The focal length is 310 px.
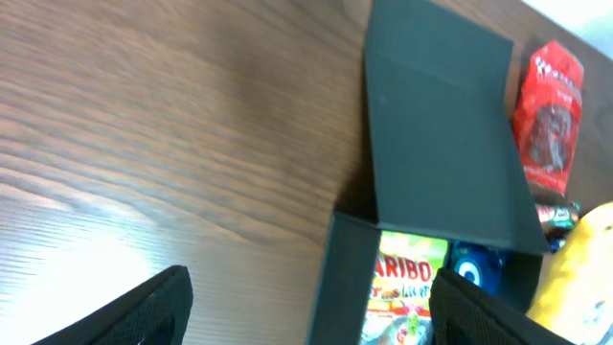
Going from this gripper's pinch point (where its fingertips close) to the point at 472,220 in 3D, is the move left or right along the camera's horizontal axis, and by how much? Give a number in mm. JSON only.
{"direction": "right", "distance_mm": 144}

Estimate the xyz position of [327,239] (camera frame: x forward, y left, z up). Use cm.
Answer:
(30.5, -1.7, -6.5)

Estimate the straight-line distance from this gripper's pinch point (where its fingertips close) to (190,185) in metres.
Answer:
0.19

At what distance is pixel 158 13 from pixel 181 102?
0.229ft

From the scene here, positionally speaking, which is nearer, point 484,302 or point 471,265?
point 484,302

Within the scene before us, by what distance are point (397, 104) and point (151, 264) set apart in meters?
0.26

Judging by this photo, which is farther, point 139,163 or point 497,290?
point 497,290

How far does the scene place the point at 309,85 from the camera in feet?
0.95

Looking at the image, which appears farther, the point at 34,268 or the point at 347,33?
the point at 347,33

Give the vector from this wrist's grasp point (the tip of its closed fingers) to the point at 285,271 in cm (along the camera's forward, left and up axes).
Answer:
(19.7, 2.1, -5.9)

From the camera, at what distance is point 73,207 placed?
0.23 m

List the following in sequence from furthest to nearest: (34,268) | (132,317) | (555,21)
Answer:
(555,21) → (34,268) → (132,317)

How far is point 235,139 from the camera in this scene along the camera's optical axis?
26.9 cm

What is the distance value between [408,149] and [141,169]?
0.733ft

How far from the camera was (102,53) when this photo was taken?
0.23 metres

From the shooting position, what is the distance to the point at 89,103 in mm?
229

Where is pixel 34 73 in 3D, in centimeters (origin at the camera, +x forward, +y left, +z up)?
(21.7, 19.4, 7.0)

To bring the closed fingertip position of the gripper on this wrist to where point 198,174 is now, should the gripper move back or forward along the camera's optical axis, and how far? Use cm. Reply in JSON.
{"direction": "forward", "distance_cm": 16.5}

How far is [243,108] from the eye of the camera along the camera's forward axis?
0.27 meters

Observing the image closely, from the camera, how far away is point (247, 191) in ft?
0.90

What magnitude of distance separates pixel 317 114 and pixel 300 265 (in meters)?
0.14

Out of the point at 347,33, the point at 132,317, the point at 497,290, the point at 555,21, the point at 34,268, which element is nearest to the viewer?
the point at 132,317

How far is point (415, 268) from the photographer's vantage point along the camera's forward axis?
326 millimetres

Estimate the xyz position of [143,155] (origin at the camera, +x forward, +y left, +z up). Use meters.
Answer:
(0.244, 0.131, 0.013)

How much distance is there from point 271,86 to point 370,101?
0.09 metres

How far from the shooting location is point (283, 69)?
0.28m

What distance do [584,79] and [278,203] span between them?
0.47 meters
